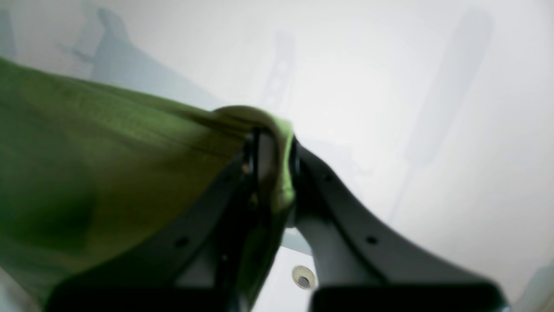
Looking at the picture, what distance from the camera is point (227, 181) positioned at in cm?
8.4

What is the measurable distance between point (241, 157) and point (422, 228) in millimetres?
830

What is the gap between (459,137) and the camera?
2.035ft

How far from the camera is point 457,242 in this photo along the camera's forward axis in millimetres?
763

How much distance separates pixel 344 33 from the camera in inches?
20.92

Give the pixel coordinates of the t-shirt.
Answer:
(108, 165)

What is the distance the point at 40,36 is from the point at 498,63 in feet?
3.526

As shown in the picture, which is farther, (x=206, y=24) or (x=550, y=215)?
(x=550, y=215)

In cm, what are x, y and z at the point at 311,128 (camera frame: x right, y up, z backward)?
(8.9, 7.2, -61.3)

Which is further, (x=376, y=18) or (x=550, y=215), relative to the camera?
(x=550, y=215)

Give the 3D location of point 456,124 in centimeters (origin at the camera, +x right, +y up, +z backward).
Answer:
(46.1, 8.3, -60.8)

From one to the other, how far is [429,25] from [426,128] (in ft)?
0.784

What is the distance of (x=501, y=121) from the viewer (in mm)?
607

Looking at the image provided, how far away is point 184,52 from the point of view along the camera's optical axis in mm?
536

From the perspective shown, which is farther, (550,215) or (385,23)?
(550,215)

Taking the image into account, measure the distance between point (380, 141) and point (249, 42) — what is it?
1.341 ft

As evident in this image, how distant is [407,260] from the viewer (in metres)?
0.052

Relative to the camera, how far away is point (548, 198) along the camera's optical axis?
2.291 ft
